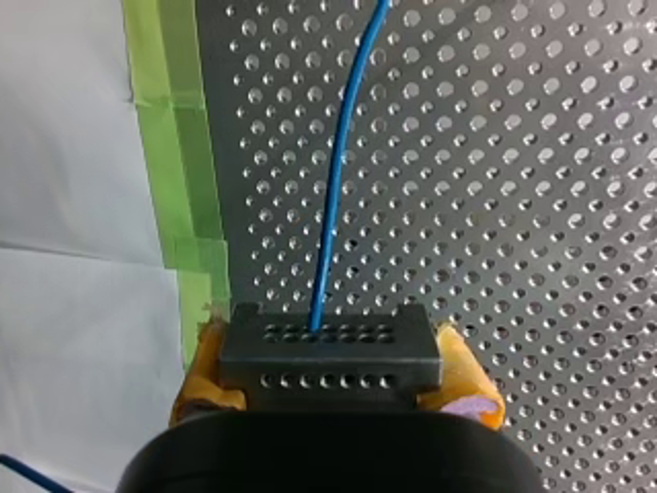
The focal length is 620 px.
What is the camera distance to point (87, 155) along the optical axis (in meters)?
0.44

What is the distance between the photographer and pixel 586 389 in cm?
42.3

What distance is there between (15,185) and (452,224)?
12.93 inches

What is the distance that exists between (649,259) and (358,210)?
7.15 inches

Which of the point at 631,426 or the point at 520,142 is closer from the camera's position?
the point at 520,142

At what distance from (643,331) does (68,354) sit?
443 mm

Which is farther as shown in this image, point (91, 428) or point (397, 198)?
point (91, 428)

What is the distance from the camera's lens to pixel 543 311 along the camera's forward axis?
1.340ft

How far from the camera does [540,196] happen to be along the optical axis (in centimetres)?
38.3

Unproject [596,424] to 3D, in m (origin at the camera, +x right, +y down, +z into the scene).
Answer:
(0.185, 0.123, 0.428)

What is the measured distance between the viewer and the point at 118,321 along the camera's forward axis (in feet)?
1.62

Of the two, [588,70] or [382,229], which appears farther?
[382,229]

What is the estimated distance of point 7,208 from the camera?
1.581 ft

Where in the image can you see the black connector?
(329, 356)

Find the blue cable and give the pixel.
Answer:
(337, 175)

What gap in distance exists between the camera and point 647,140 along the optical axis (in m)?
0.36

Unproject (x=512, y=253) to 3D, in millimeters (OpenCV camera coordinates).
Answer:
(118, 5, 399)

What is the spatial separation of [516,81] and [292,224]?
0.17 metres

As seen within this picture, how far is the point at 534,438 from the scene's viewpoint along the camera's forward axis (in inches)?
17.42
